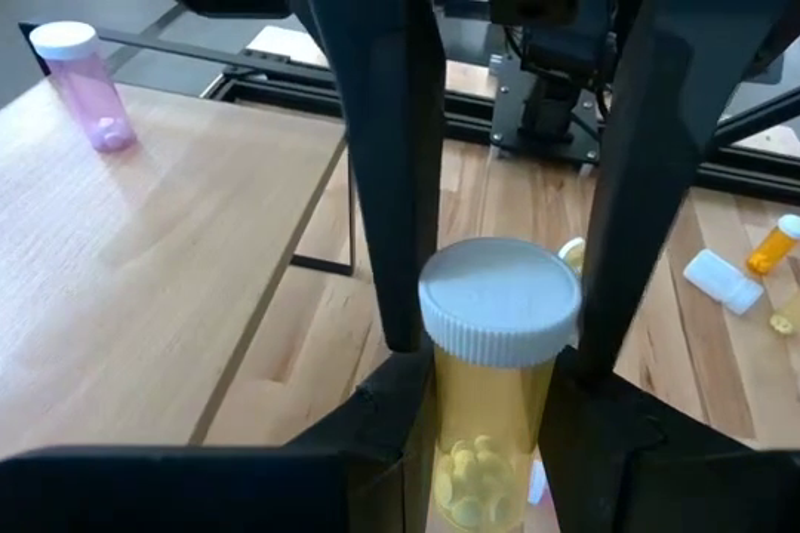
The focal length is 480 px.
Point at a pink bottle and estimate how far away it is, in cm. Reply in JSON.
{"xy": [64, 42], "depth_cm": 22.8}
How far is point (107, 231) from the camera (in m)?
0.232
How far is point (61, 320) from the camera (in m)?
0.200
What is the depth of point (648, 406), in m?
0.070
